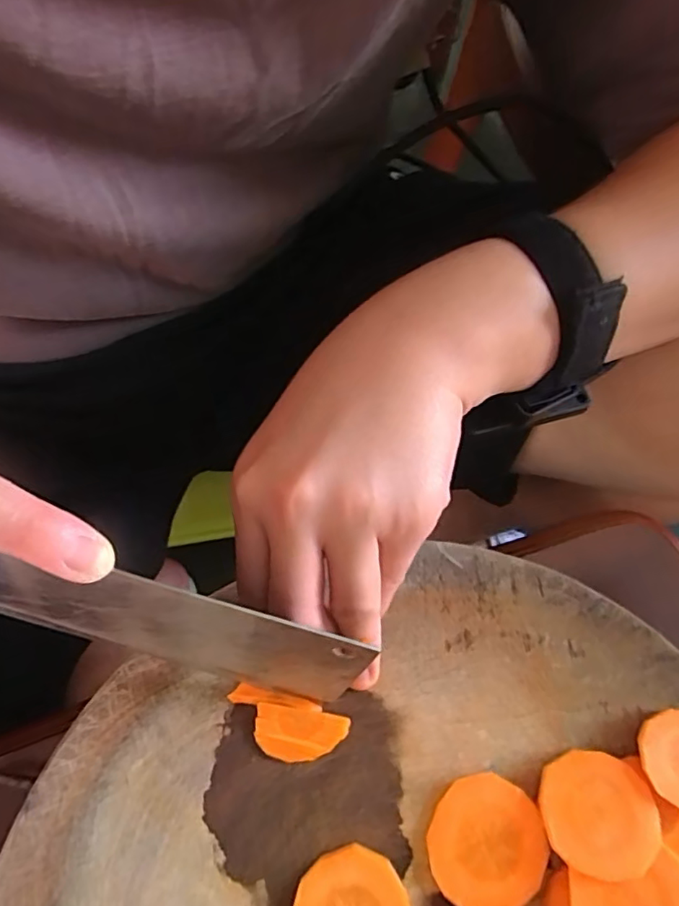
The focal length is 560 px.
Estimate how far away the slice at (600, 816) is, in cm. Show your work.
Edges: (600, 751), (600, 880)
True size ≈ 5.1 cm
Size in pixels = 880 − 751 = 129 px
Distance = focal length × true size ÷ size in pixels = 560 × 5.1 ÷ 129 = 22.1 cm
